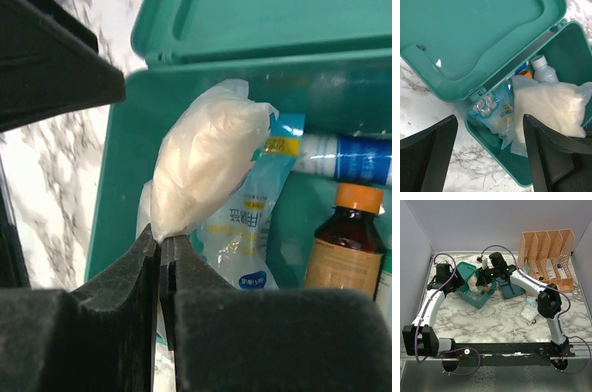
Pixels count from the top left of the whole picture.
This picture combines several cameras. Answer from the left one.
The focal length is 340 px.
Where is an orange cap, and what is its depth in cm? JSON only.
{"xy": [359, 198], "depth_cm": 21.7}
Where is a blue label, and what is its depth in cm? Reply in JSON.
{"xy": [357, 158], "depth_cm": 22.5}
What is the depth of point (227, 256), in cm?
25.9
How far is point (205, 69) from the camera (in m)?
0.186
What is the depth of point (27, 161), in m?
0.451
